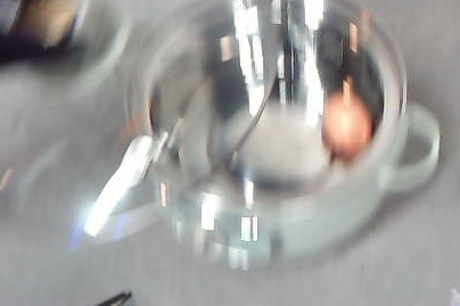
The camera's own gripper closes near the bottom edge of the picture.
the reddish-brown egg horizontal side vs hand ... right
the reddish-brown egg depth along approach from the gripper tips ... 0.370 metres
